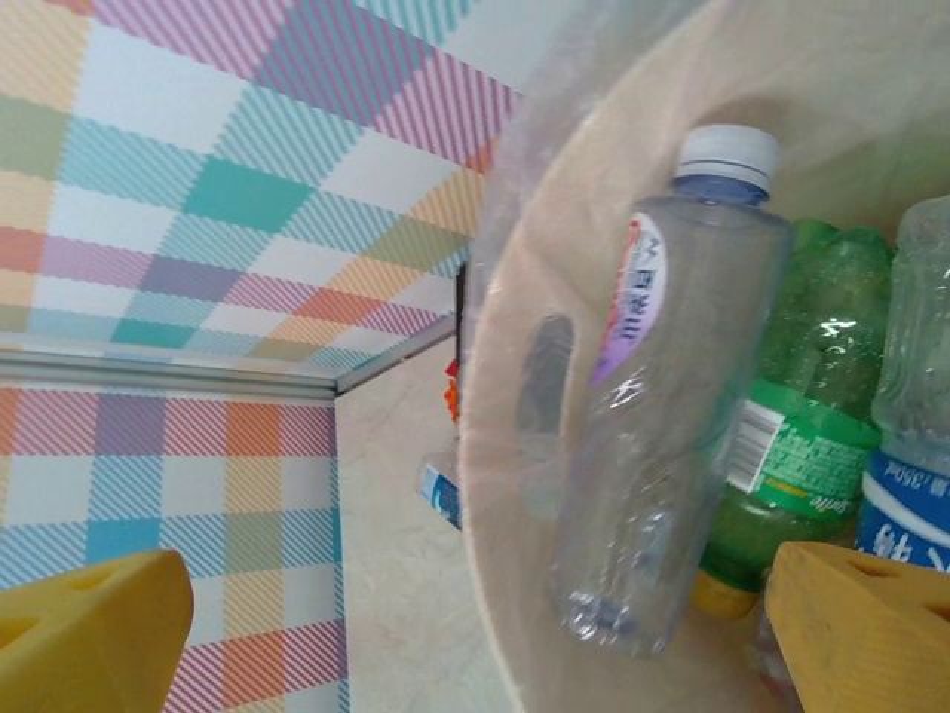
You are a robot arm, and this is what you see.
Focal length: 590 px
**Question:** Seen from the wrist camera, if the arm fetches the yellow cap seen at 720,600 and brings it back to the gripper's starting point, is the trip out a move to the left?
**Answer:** No.

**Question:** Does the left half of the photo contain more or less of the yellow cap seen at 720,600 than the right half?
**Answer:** Less.

